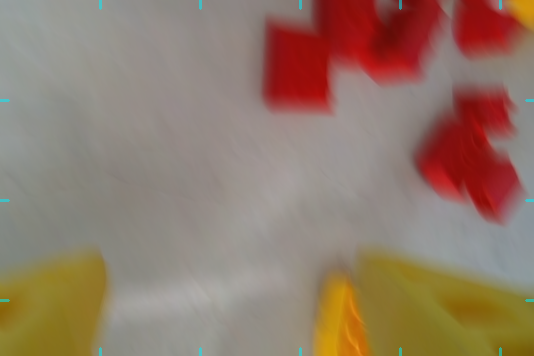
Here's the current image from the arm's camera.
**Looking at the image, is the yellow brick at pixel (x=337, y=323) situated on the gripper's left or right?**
Right.

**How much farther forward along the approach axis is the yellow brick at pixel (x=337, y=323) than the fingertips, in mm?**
76 millimeters.

